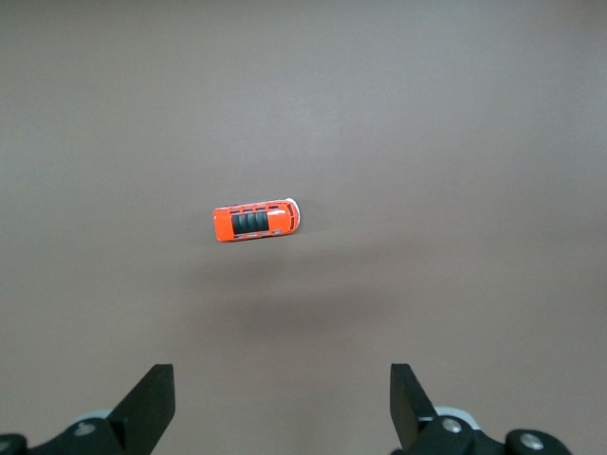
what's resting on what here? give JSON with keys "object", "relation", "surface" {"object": "toy vehicle", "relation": "on", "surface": "plain grey surface"}
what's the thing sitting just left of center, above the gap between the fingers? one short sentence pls It's an orange toy bus with a dark panel on its roof.
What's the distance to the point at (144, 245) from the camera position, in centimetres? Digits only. 56.8
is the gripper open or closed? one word Open
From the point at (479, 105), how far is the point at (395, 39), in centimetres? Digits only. 15.6
